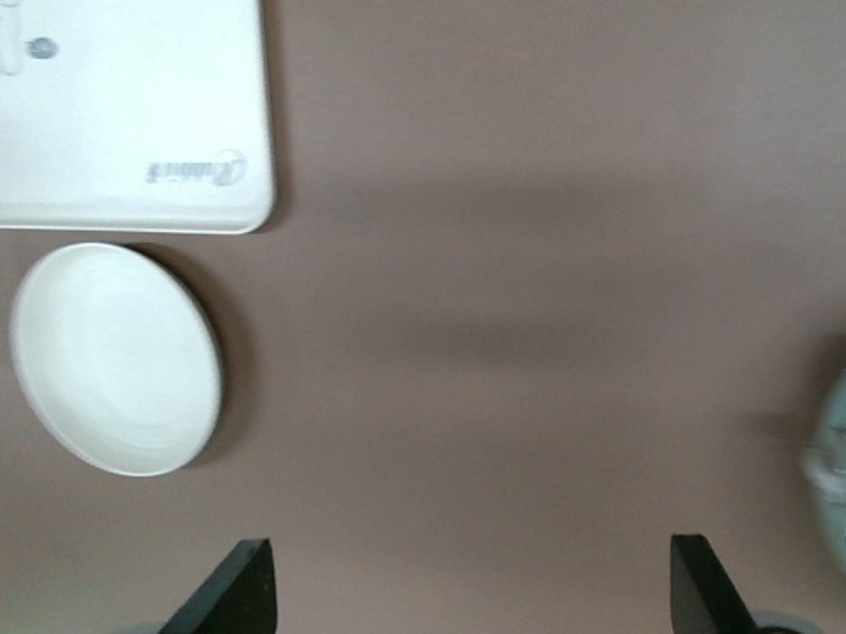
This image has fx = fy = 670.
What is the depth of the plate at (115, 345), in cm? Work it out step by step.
True size: about 20.5 cm
Edges: (29, 272), (203, 446)
Size in pixels = sqrt((203 - 29)^2 + (446 - 272)^2) = 246 px
Depth = focal length * true size / size in pixels = 670 * 20.5 / 246 = 55.8 cm
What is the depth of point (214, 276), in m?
0.530
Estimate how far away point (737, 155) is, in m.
0.409
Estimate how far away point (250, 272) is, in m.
0.520
